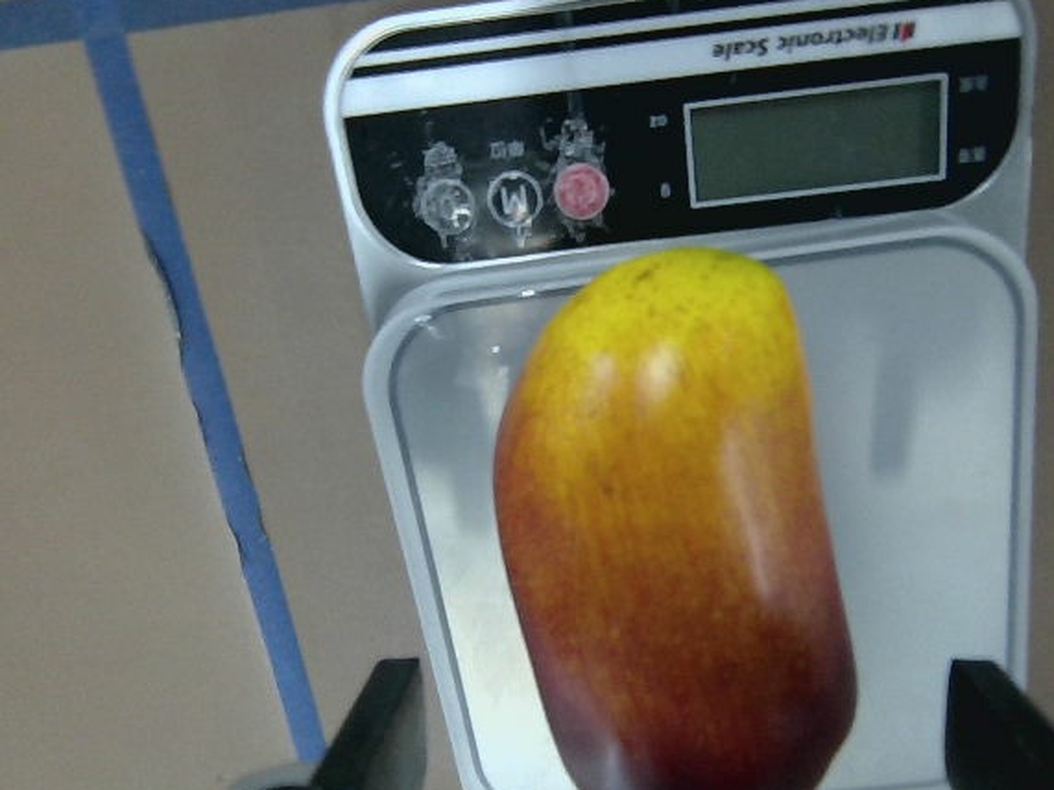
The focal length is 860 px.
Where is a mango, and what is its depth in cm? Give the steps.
Position in the image: (667, 545)
Opposite edges: (508, 576), (825, 525)
Size in the image = √((825 − 508)² + (576 − 525)²) = 321 px
Physical size ≈ 5.3 cm
Depth = focal length × physical size ÷ size in the image = 860 × 5.3 ÷ 321 = 14.2 cm
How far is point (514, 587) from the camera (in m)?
0.145
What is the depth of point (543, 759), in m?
0.238
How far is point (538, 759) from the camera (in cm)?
23.8
